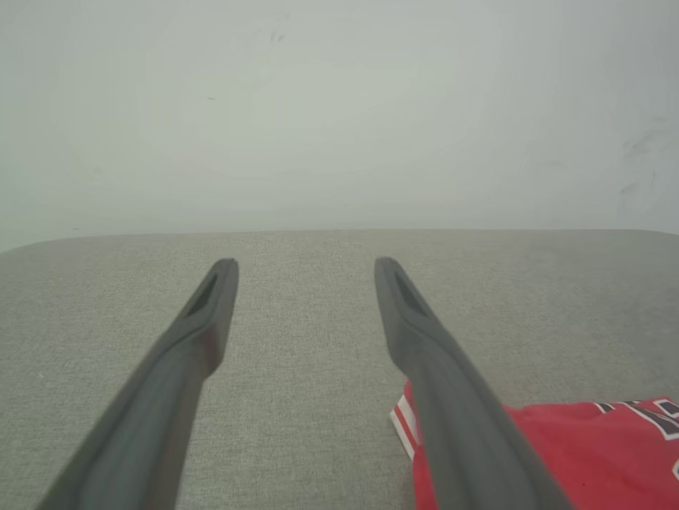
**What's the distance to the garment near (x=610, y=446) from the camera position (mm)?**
About 207 mm

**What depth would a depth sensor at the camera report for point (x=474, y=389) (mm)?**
About 67 mm

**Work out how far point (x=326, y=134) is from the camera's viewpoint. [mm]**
About 594 mm

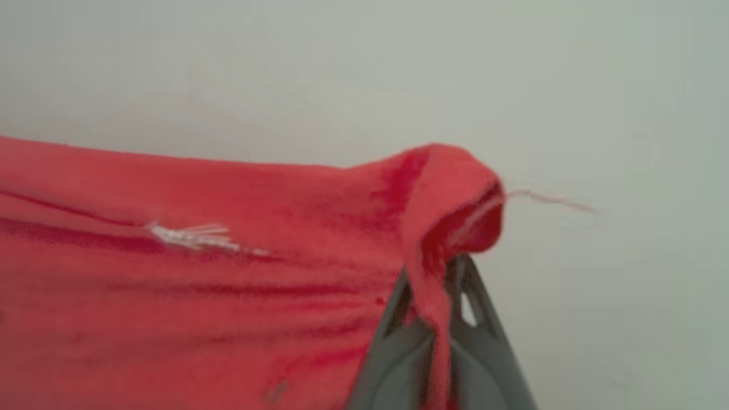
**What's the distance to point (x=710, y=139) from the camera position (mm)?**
About 197 mm

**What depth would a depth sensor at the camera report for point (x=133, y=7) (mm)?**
About 236 mm

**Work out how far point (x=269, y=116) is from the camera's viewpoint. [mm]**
About 245 mm

